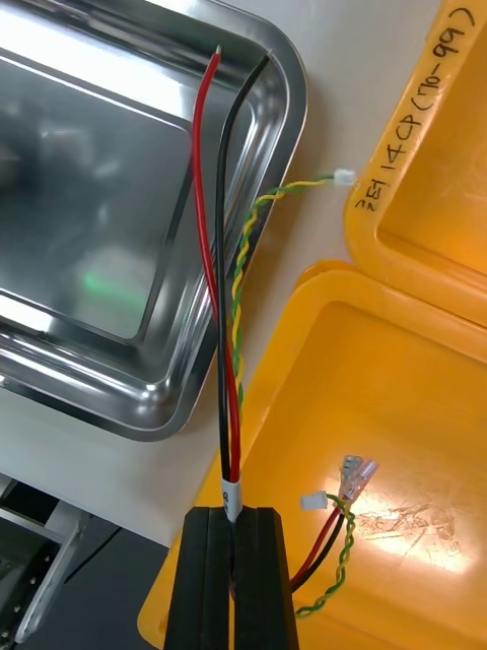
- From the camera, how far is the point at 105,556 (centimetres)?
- 84.3 cm.
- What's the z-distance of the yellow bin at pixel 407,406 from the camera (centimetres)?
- 26.9 cm.
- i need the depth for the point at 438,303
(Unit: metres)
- 0.182 m.
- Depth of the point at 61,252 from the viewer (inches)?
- 10.6 in.
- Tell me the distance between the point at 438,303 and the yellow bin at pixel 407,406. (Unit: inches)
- 4.4 in.
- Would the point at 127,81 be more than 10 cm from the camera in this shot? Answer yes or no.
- Yes.
